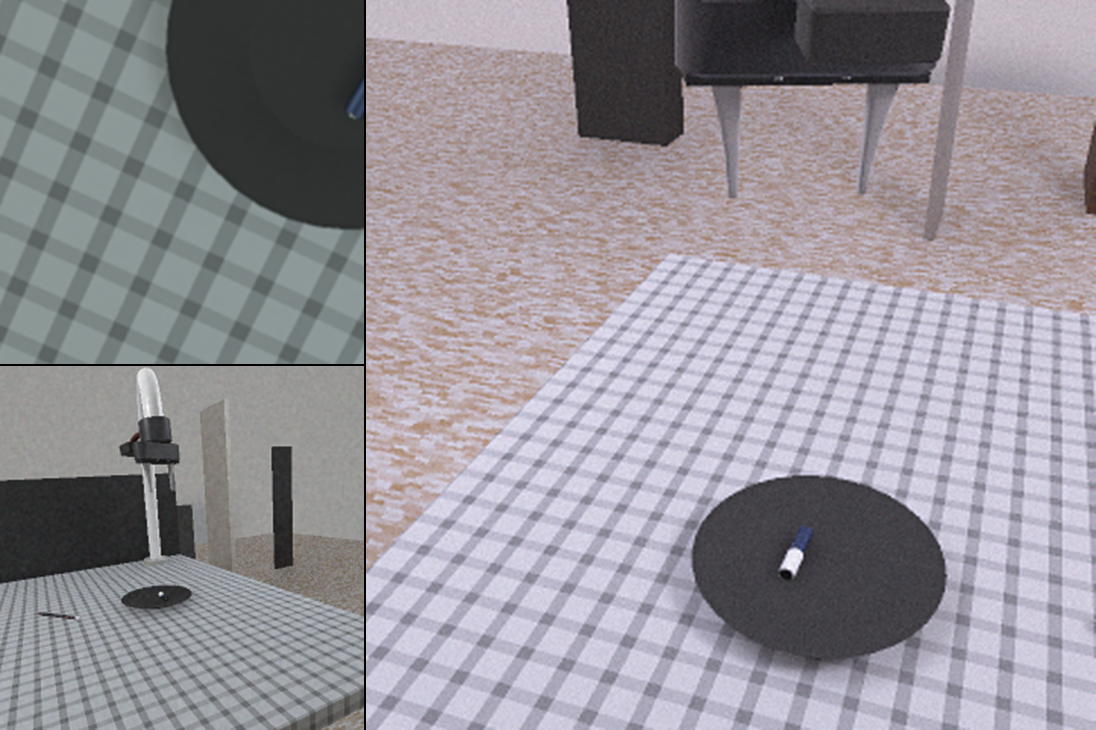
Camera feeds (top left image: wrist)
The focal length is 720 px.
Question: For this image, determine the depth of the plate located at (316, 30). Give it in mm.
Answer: Approx. 326 millimeters

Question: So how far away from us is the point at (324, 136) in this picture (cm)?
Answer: Approx. 33.9 centimeters

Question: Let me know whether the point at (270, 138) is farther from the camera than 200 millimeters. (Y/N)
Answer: Y

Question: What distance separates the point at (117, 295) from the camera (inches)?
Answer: Approx. 15.5 inches

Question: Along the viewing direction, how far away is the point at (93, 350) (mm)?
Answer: Approx. 405 millimeters

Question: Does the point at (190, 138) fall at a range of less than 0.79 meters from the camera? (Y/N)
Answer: Y

